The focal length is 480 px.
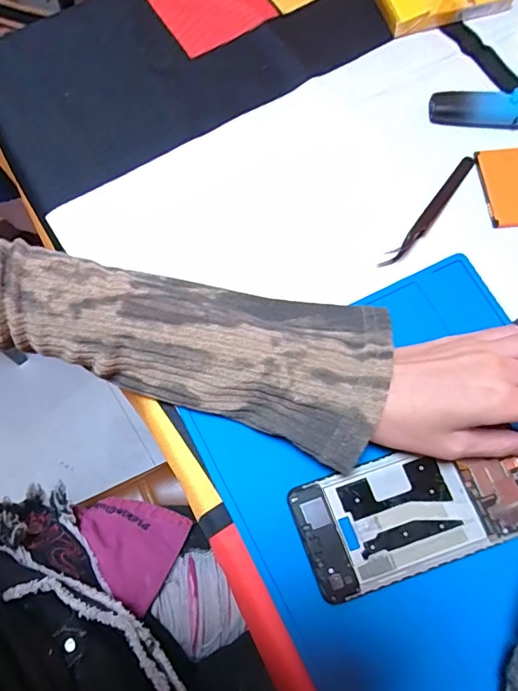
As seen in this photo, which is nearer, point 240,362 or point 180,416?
point 240,362

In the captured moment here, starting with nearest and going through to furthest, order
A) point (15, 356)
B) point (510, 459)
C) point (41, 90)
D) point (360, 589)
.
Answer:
point (360, 589) < point (510, 459) < point (41, 90) < point (15, 356)

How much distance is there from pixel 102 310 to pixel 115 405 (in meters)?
0.862

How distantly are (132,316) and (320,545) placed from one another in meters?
0.175

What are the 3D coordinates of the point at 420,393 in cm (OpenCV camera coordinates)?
(8.8, 2.8, 27.1)

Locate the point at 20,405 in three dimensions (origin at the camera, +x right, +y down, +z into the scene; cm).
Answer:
(-56.2, 14.5, 107.1)

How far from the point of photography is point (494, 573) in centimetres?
28.1

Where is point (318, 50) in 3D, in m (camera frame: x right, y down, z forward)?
(0.045, -0.231, 0.424)

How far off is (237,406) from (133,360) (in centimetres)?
7.0

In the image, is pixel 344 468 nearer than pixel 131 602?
Yes

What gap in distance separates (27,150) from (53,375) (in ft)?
2.690

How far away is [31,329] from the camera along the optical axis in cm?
28.2

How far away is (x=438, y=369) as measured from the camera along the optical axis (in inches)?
10.86

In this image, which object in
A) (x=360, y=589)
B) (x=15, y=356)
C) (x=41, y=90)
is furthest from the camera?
(x=15, y=356)

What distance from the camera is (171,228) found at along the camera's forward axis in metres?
0.549

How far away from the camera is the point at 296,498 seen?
0.287 metres

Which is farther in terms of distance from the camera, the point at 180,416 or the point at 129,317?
the point at 180,416

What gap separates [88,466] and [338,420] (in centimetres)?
89.7

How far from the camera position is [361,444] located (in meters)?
0.273

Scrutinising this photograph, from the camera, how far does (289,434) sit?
0.282 meters

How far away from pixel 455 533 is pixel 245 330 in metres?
0.178

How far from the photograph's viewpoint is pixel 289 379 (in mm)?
275

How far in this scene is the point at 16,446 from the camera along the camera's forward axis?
3.372ft
